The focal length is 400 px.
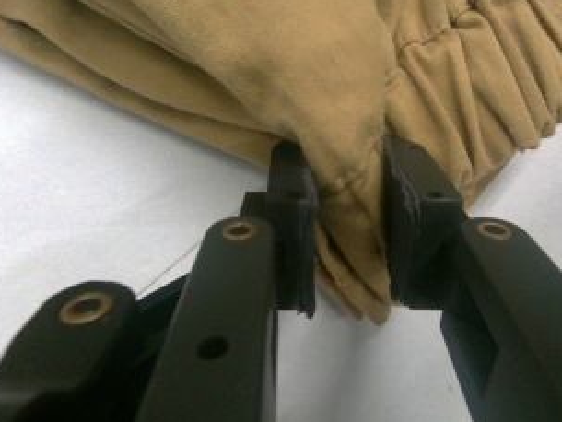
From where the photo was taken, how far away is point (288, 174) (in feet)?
0.228

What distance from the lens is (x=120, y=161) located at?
0.109 meters

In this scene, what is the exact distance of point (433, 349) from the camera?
0.355 feet

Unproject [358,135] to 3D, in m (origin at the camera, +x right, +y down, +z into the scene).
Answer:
(0.014, -0.014, 0.072)

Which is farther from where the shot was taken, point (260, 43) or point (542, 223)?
point (542, 223)

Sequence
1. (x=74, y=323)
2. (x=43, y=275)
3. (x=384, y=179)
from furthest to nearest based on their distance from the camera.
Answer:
(x=43, y=275), (x=384, y=179), (x=74, y=323)

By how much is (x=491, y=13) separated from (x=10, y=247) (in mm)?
123

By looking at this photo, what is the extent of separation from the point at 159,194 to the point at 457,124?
7.6 centimetres

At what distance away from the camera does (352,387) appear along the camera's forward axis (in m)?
0.104

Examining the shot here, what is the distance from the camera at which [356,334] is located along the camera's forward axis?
0.350 ft

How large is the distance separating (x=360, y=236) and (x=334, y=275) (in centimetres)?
1.6

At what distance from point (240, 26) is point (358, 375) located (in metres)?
0.087

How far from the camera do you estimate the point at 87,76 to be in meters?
0.107

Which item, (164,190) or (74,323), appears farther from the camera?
(164,190)

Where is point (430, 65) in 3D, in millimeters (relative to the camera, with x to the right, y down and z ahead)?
(32, -31, 82)

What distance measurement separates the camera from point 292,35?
0.068m

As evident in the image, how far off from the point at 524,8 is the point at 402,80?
3.3 cm

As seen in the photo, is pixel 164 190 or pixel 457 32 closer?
pixel 457 32

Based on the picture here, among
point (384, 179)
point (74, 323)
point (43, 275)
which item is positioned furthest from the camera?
point (43, 275)

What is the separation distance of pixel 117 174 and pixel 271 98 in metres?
0.057

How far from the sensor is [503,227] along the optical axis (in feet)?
0.194

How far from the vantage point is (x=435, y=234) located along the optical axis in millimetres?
63

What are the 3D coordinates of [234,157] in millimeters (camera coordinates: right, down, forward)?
(-13, -15, 113)
